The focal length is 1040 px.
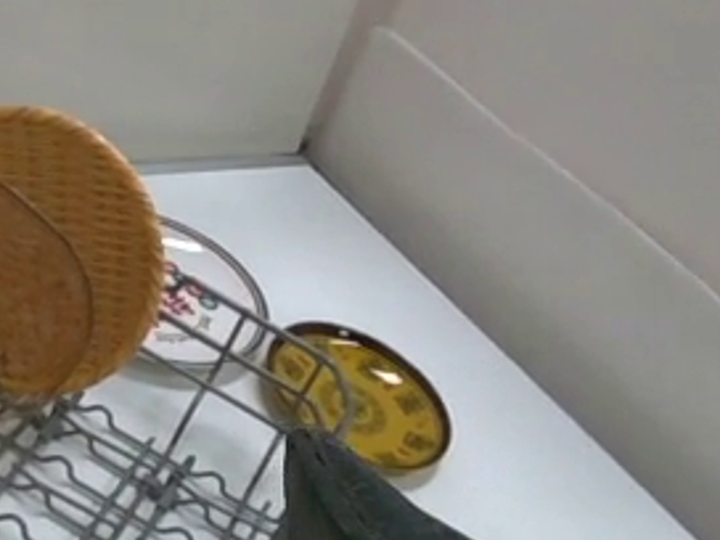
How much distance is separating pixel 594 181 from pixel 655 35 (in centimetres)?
12.7

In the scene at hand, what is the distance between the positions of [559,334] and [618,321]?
0.055 m

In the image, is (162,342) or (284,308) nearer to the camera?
(162,342)

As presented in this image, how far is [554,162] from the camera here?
0.970 meters

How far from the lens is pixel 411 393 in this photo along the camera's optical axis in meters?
0.813

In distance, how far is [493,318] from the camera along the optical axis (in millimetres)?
1013

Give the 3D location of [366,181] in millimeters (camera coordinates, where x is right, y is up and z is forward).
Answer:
(4, 90, 1097)

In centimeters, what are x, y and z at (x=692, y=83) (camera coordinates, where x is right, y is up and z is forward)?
(25.9, 14.6, 89.0)

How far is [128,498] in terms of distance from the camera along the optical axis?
59.7 centimetres

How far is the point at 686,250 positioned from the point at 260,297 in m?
0.353

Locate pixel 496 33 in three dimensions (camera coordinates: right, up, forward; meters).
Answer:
(0.120, 0.215, 0.995)

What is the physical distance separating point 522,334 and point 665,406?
0.141 meters

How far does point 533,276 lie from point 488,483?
25.6cm

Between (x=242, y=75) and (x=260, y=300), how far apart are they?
28.3 cm

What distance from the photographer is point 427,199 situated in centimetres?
105.2

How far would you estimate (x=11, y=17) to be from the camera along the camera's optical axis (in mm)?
766

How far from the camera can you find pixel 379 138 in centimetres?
108.6

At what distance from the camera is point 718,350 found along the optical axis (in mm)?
892

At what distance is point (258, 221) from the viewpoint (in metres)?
0.940
